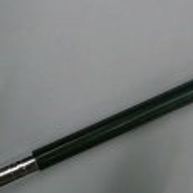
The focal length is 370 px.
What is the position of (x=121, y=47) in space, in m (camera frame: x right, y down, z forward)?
(0.009, -0.017, 0.136)

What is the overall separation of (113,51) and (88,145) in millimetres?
35

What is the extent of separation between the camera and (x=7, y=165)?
125mm

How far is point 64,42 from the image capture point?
0.133m

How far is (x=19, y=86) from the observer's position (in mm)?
129

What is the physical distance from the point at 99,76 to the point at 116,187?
0.131 feet

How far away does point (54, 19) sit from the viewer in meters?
0.134

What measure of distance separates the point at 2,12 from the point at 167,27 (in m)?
0.060

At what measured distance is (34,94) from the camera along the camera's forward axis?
12.9 cm

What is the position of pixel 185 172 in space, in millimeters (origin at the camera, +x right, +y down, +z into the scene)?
(31, 27, 134)

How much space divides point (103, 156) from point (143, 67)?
0.035 meters

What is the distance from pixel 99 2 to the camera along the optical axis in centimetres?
13.7

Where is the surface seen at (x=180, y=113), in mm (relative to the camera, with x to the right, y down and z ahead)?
(29, 6, 136)

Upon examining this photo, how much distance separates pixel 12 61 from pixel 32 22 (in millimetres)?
16

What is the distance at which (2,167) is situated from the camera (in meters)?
0.125

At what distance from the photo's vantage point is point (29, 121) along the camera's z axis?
0.128 m

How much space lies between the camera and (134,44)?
0.448 feet
